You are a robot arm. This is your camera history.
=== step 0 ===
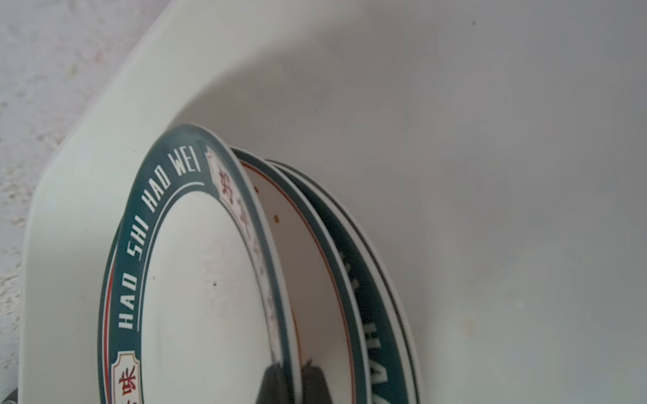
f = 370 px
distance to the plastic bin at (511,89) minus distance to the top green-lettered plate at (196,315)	-5.3 cm.
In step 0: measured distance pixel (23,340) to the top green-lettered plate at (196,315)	11.3 cm.
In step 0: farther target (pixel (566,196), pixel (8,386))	Pixel (8,386).
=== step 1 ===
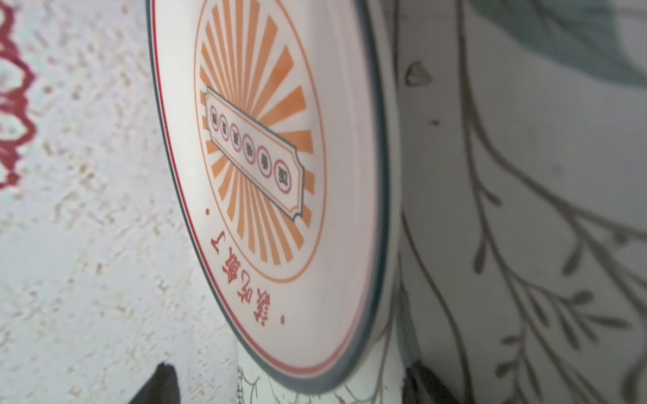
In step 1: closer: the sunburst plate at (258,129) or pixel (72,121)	The sunburst plate at (258,129).
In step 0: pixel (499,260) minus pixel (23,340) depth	-7.4 cm.
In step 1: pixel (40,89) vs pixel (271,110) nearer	Pixel (271,110).
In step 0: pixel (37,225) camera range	20.9 cm.
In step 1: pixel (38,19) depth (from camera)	15.4 cm.
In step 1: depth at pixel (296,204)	12.4 cm.
